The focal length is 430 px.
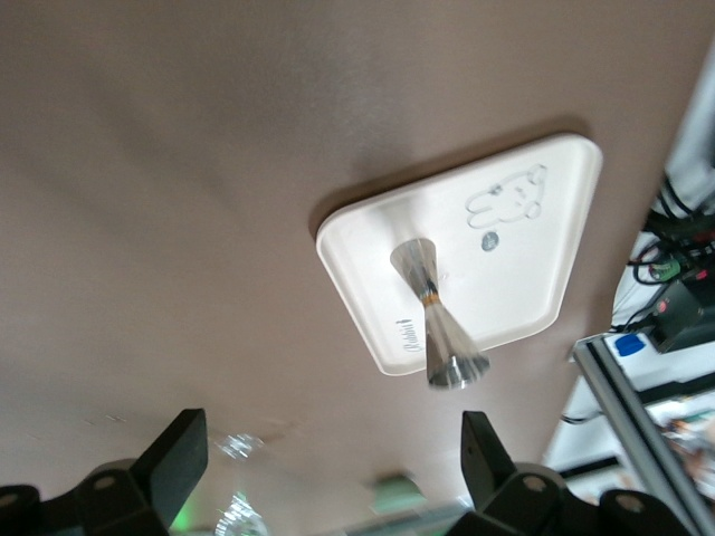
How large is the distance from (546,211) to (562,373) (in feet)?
1.491

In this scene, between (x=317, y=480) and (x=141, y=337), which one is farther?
(x=317, y=480)

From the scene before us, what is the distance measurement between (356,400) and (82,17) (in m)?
0.537

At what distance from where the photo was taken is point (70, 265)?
1.000ft

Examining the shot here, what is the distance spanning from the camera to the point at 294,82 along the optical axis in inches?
9.24

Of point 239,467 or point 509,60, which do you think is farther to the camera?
point 239,467

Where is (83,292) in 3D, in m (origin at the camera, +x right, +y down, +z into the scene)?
(-0.212, 0.015, 0.328)

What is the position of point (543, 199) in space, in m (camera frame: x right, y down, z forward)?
(0.150, -0.060, 0.354)

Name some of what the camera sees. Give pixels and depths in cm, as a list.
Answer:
- jigger (436,327): 32.0 cm

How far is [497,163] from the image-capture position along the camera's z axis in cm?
31.1

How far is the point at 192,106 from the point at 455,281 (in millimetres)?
284

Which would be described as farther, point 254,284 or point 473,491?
point 254,284

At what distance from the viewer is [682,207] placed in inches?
16.06

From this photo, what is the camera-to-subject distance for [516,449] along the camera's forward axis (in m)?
1.129

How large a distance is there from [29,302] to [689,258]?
623mm

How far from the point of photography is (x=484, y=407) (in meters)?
0.774

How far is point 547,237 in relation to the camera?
397mm

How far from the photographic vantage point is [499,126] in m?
0.289
